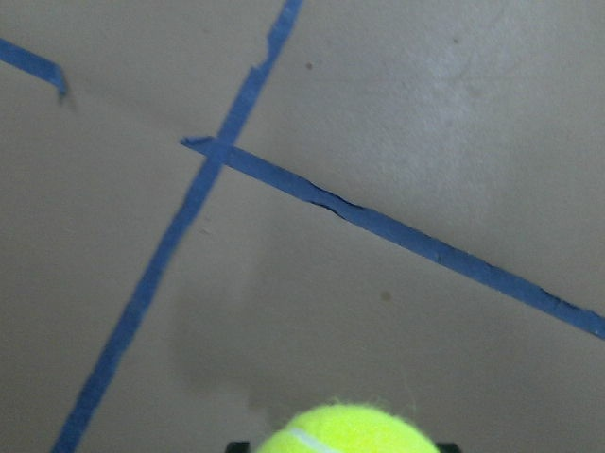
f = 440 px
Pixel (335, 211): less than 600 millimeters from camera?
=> Yep.
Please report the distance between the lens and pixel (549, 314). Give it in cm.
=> It's about 24.0 centimeters away.
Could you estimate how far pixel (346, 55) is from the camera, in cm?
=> Looks like 26.8 centimeters.
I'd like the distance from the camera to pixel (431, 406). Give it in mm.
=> 233 millimeters, roughly.
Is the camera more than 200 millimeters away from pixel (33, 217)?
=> Yep.
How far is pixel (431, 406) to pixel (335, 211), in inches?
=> About 4.6 inches.
